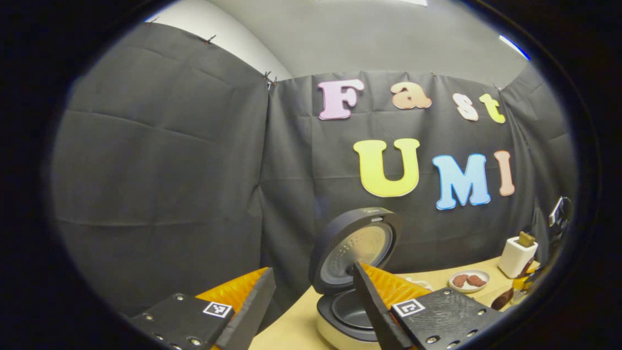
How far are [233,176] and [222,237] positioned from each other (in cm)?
34.4

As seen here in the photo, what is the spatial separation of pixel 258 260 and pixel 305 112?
104.9cm

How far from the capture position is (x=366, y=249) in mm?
382

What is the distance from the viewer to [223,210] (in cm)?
73.8

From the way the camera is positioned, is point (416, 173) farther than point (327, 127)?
No

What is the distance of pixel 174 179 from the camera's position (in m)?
0.533

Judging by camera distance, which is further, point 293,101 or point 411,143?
point 293,101

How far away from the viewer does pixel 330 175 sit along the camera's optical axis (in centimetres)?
91.2

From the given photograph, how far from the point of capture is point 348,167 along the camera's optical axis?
896 mm

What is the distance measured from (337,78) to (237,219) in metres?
1.209

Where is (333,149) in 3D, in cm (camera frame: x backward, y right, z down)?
(-94.4, 12.0, -15.9)

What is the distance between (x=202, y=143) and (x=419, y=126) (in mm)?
1130

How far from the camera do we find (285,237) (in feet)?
2.948

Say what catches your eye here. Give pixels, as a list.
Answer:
- open rice cooker (349, 321)

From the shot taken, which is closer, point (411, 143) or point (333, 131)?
point (411, 143)

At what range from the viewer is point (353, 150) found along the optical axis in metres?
0.911

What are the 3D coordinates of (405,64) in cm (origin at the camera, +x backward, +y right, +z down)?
(-193.5, 146.2, -196.6)

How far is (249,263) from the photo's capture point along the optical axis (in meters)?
0.799
